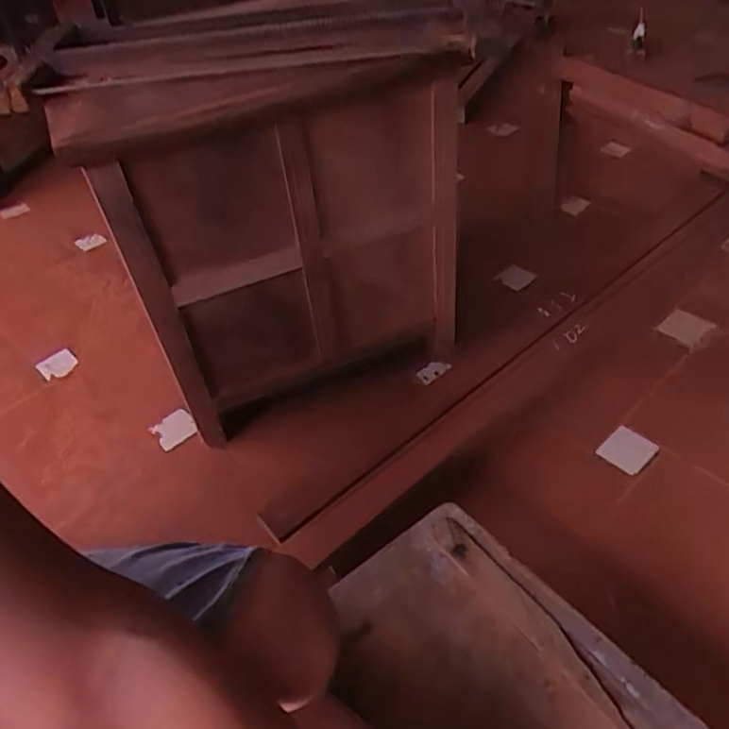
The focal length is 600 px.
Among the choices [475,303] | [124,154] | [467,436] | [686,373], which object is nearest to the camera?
[124,154]

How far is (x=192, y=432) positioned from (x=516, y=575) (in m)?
0.547

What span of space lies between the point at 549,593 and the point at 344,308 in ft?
1.461

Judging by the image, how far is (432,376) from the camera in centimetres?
97.2

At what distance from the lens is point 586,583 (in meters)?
0.773

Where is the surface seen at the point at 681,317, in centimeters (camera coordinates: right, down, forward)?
(54.7, -8.1, 102.9)

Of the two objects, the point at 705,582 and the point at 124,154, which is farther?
the point at 705,582

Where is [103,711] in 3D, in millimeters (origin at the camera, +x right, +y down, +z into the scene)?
(-122, 162, 278)

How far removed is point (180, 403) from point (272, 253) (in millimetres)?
355

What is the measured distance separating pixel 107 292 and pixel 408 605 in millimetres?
952

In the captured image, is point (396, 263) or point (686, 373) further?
point (686, 373)

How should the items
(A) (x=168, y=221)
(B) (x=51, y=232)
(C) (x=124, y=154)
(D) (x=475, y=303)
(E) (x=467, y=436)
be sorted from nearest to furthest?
(C) (x=124, y=154), (A) (x=168, y=221), (E) (x=467, y=436), (D) (x=475, y=303), (B) (x=51, y=232)

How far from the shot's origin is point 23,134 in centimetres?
148.4

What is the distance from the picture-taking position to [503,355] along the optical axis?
36.27 inches

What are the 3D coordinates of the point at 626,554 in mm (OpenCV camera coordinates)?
(341, 248, 777)

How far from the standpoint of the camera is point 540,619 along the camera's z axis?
1.861ft

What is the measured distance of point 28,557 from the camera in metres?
0.266

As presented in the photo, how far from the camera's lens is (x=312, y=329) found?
0.820 m

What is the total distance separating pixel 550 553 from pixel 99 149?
72.6 cm

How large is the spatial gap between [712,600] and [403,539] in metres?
0.401

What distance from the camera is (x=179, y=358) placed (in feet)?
2.497

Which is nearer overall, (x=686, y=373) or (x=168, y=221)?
(x=168, y=221)

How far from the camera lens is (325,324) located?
0.828 m
